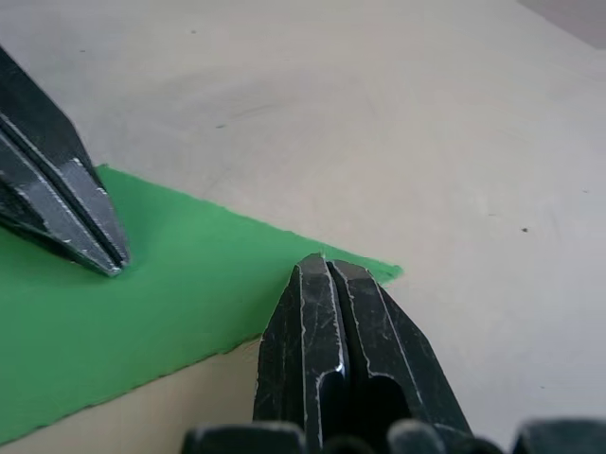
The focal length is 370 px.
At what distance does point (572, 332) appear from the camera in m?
0.100

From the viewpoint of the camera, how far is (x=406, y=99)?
0.151 m

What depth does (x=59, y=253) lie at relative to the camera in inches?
3.93

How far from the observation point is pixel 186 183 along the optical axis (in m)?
0.121

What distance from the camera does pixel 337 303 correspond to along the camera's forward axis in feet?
0.238

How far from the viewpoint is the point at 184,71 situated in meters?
0.154

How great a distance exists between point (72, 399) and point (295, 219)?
72mm

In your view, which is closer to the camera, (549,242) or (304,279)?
(304,279)

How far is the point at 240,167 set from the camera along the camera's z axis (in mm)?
126

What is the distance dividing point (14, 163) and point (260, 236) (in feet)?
0.207

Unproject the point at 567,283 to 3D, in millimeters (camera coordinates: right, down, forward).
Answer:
(78, 17, 108)

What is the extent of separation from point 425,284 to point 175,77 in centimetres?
12.6

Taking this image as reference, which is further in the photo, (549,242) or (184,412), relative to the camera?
(549,242)

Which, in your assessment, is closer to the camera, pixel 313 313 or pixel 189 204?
pixel 313 313

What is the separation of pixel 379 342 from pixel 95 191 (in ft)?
0.257

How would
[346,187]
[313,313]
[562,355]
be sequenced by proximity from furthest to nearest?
[346,187]
[562,355]
[313,313]

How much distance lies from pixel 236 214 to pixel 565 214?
0.109 m

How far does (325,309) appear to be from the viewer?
6.9 cm

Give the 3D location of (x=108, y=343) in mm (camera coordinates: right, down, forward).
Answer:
(-47, 29, 89)

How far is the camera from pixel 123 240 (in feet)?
0.315

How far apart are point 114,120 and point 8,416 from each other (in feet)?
0.322

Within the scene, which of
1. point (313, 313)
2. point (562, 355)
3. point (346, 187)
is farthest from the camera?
point (346, 187)

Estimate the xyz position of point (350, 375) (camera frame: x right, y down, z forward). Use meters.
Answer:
(0.008, 0.025, 0.061)
